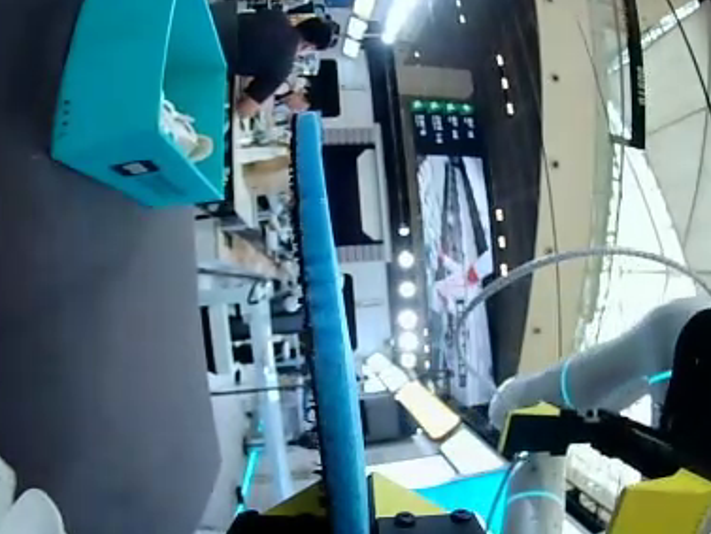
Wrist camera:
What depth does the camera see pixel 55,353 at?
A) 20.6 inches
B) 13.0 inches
B)
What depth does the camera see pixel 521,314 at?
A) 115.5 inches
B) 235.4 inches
B)
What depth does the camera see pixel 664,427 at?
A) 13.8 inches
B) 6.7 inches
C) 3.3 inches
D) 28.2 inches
B)
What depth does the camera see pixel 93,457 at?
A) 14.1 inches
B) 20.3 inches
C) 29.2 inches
A)
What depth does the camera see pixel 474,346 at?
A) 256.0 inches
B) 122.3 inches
A)
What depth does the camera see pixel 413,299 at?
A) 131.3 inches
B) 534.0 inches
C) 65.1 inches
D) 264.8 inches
D)
